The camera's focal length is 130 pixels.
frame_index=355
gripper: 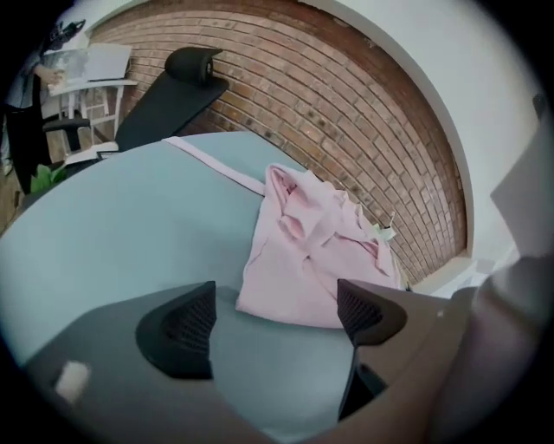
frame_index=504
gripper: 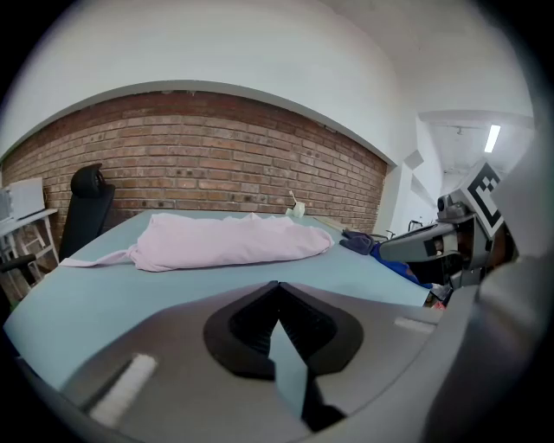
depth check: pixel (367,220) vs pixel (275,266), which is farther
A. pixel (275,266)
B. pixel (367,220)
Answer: B
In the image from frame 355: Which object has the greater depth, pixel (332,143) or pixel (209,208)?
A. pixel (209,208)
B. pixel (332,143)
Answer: B
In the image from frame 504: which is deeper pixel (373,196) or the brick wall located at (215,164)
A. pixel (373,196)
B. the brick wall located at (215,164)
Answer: A
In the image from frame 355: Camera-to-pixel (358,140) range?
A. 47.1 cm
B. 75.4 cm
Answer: A
